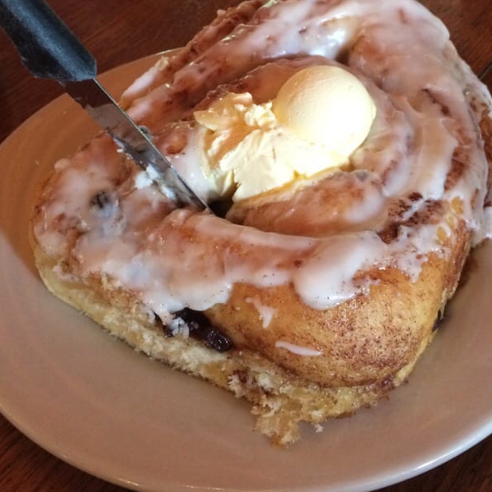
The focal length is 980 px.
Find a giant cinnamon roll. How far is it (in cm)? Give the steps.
Position in the image: (301, 233)
Opposite edges: (117, 335), (466, 66)
Span in the image = sqrt((466 - 117)^2 + (335 - 66)^2) = 441 px
True span ≈ 16.6 cm
Depth = focal length * true span / span in the image = 980 * 16.6 / 441 = 36.9 cm
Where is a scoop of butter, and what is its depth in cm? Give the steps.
Position in the image: (283, 132)
Opposite edges: (204, 165), (370, 98)
Span in the image = sqrt((370 - 204)^2 + (165 - 98)^2) = 179 px
True span ≈ 6.9 cm
Depth = focal length * true span / span in the image = 980 * 6.9 / 179 = 37.8 cm
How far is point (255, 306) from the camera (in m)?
0.351
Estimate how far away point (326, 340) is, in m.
0.348
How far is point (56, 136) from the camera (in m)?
0.444
